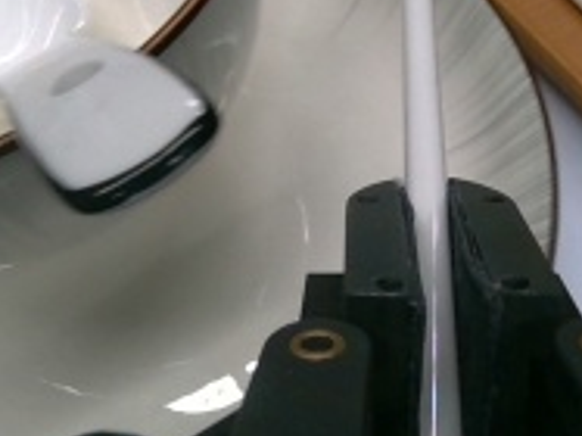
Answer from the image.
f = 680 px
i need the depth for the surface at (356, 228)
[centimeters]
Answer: 9.1 cm
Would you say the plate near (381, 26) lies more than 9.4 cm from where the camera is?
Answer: Yes
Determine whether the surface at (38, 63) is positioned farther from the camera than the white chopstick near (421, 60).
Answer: No
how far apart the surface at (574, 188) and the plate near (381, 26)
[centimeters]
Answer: 6.2 cm
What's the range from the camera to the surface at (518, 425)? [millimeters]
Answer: 77 mm
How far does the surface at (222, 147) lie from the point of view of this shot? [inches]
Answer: 6.4 in
